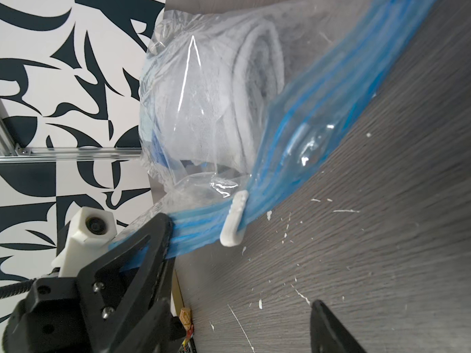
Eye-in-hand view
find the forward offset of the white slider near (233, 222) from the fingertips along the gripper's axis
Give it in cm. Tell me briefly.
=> 3.8 centimeters or so.
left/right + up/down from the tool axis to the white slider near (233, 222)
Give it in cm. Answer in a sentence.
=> I'd say 1.0 centimeters to the left and 1.5 centimeters up.
